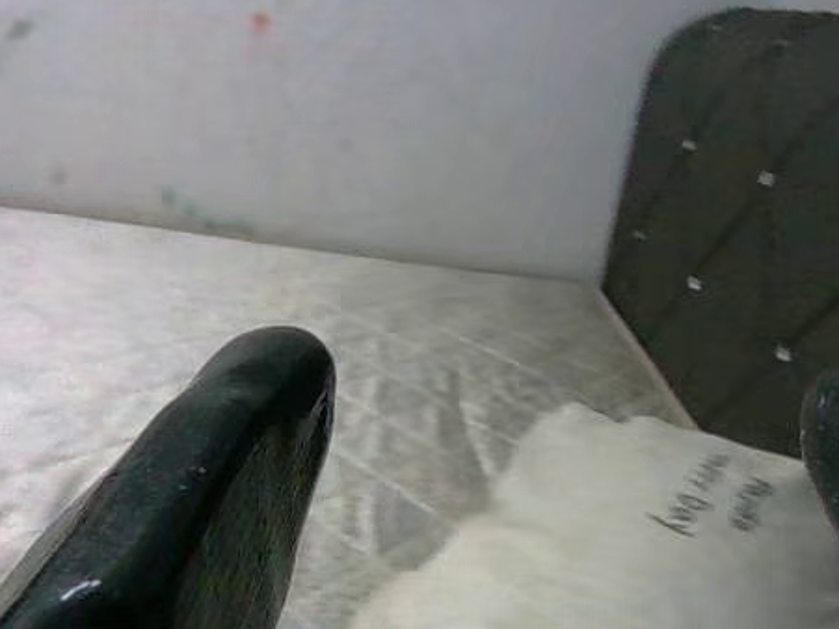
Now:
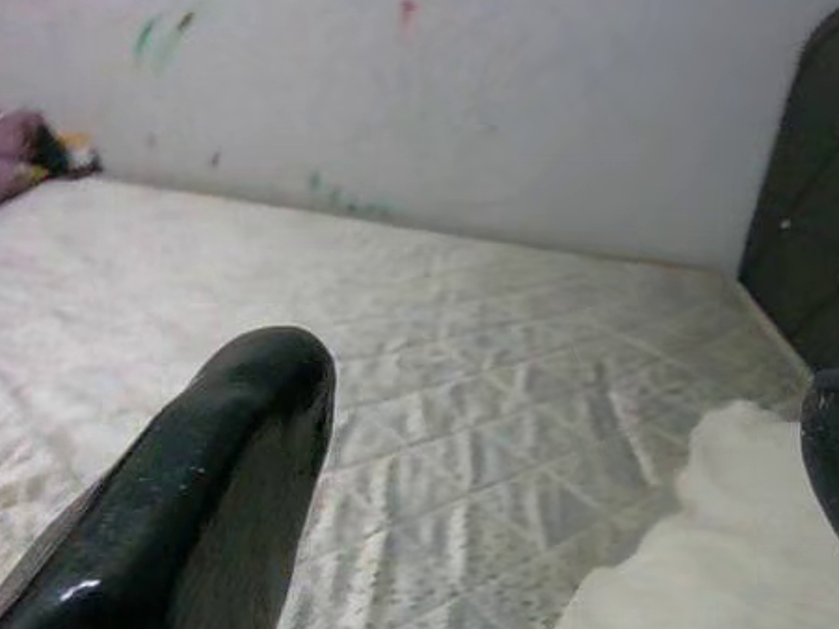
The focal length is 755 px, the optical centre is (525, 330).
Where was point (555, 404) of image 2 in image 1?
[403, 415]
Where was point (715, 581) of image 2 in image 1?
[502, 575]
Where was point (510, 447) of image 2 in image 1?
[352, 459]
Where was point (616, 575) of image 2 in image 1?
[415, 577]
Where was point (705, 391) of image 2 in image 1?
[558, 398]
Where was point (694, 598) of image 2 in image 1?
[480, 592]
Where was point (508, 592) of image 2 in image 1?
[329, 603]
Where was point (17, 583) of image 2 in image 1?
on the gripper
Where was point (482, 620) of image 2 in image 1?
out of view
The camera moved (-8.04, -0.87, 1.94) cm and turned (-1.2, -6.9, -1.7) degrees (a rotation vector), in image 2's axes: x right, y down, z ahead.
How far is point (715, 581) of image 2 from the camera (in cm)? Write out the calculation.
Match in image 1: (502, 575)
Lens distortion: small
Corrected for the turn = (502, 575) rotated by (1.2, 6.9, 1.7) degrees = (586, 559)
Shift in x = 586 - 715 = -129 px
Pixels from centre = 586 - 525 = 61 px
Depth = (focal length · move right - pixels from centre · move ahead) / shift = (755 · (-8.04) - 61 · 1.94) / (-129) = (-6070.2 - 118.34) / (-129) = -6188.54 / (-129) = 48.0 cm
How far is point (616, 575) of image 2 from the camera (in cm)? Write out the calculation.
Match in image 1: (415, 577)
Lens distortion: small
Corrected for the turn = (415, 577) rotated by (1.2, 6.9, 1.7) degrees = (500, 555)
Shift in x = 500 - 616 = -116 px
Pixels from centre = 500 - 525 = -25 px
Depth = (focal length · move right - pixels from centre · move ahead) / shift = (755 · (-8.04) - (-25) · 1.94) / (-116) = (-6070.2 - (-48.5)) / (-116) = -6021.7 / (-116) = 51.9 cm
